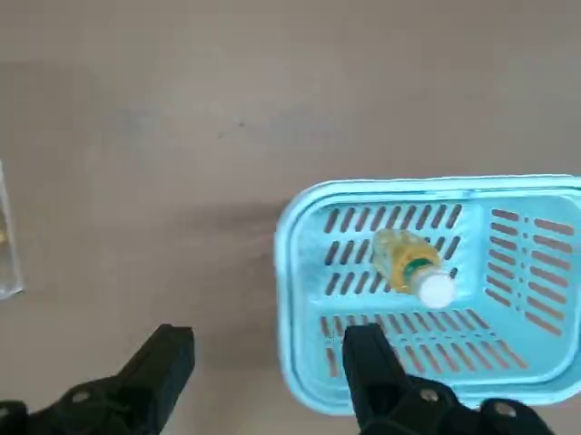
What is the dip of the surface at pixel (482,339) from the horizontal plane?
84°
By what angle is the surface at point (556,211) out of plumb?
0°
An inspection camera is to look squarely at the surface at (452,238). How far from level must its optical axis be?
89°
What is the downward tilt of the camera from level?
79°
